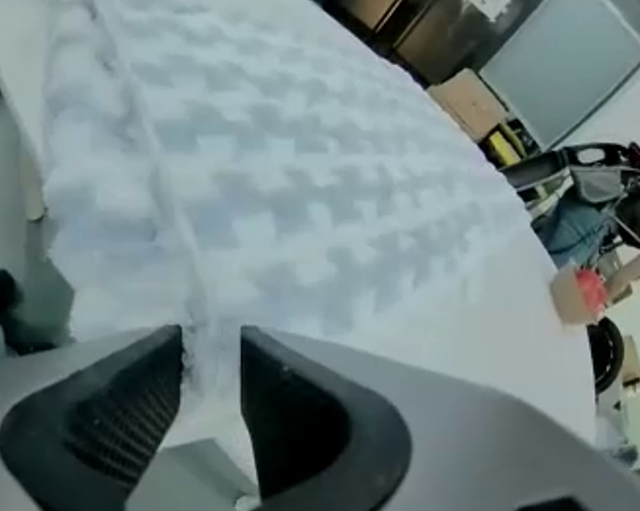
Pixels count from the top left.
The depth of the spot at (69, 49) is 10.8 cm.
The spot at (413, 28) lies at roughly 240.6 cm from the camera.
Between the spot at (376, 10) and the spot at (292, 243), the object deeper in the scene is the spot at (376, 10).
Looking through the camera, the spot at (81, 89) is about 9.7 cm away.
The range from the camera to the spot at (192, 65) is 14.0 cm.
The vector from the spot at (81, 89) to the spot at (413, 28) has a length of 324.4 cm.
From where the picture was taken, the spot at (312, 249) is about 14.8 cm away.
